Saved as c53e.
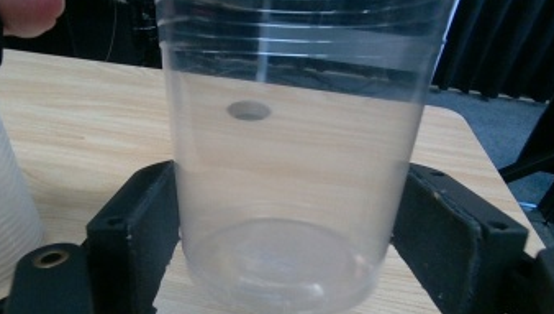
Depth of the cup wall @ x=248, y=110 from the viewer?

0.069 m

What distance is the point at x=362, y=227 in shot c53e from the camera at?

0.082 m

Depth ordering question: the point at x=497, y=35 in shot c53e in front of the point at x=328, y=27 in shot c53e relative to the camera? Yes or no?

No

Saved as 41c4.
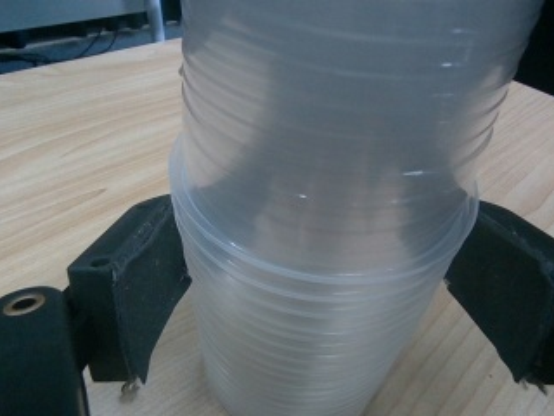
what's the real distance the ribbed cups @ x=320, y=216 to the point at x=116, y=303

0.040 m

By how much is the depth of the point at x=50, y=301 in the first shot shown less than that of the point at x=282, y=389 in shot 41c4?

0.038 m

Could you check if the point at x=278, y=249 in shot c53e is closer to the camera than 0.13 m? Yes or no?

Yes

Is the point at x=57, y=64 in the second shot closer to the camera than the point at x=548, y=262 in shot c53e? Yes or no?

No

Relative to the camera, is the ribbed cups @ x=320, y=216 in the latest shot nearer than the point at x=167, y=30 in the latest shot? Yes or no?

Yes

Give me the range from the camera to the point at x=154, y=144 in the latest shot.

0.257 m

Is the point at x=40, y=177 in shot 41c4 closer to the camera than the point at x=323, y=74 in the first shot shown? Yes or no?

No

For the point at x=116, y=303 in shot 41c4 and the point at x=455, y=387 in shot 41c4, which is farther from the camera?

The point at x=455, y=387 in shot 41c4

